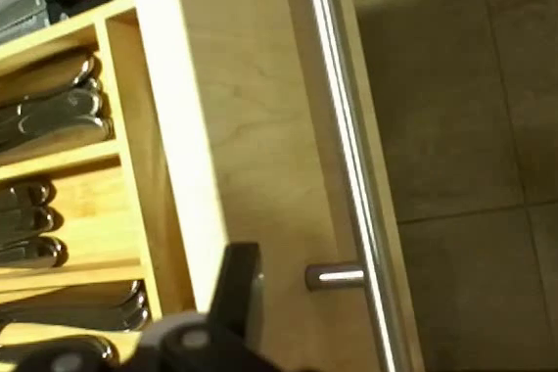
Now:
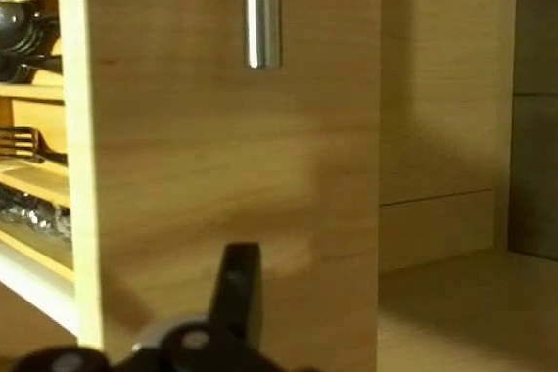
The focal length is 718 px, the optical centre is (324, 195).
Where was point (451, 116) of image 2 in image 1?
hidden
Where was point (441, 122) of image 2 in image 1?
hidden
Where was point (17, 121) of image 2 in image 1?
out of view
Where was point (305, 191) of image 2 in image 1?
out of view
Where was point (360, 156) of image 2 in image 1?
out of view
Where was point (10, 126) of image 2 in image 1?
out of view
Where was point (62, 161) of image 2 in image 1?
out of view
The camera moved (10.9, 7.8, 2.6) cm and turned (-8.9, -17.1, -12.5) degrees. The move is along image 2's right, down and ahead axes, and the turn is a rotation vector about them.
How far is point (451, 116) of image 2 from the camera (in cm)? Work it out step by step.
Same point in image 1: hidden, so can't triangulate
Estimated depth ≈ 91.7 cm
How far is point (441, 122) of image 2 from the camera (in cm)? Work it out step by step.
Same point in image 1: hidden, so can't triangulate
Estimated depth ≈ 90.6 cm
